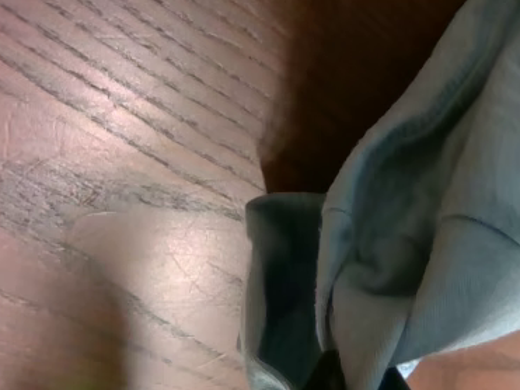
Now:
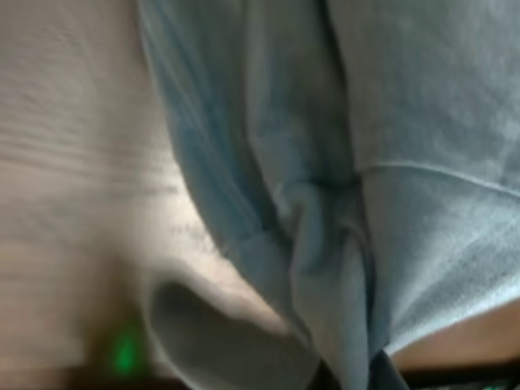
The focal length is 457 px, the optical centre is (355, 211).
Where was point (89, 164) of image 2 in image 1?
[166, 149]
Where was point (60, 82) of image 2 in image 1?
[194, 17]
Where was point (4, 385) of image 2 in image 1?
out of view
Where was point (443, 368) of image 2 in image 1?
out of view
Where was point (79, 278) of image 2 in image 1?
[63, 309]
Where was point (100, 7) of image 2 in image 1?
out of view
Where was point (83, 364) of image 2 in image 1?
out of view
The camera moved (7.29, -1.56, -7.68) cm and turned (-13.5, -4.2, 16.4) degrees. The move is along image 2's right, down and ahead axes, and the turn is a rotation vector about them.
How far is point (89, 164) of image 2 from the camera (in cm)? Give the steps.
Same point in image 1: (166, 149)
Lens distortion: small
With the camera's turn undone = (166, 149) rotated by (13.5, 4.2, -16.4) degrees = (171, 93)
Parallax in x = 171 - 89 = 82 px
Pixels from centre = 171 - 355 = -184 px
Depth = (focal length · move right - pixels from centre · move ahead) / parallax = (457 · 7.29 - (-184) · (-7.68)) / 82 = (3331.53 - 1413.12) / 82 = 1918.41 / 82 = 23.4 cm
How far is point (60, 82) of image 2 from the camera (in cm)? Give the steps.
Same point in image 1: (194, 17)
Lens distortion: small
With the camera's turn undone = (194, 17) rotated by (13.5, 4.2, -16.4) degrees = (144, -59)
Parallax in y = -59 - 82 = -141 px
Pixels from centre = -59 - 211 = -270 px
Depth = (focal length · move down - pixels from centre · move ahead) / parallax = (457 · (-1.56) - (-270) · (-7.68)) / (-141) = (-712.92 - 2073.6) / (-141) = -2786.52 / (-141) = 19.8 cm
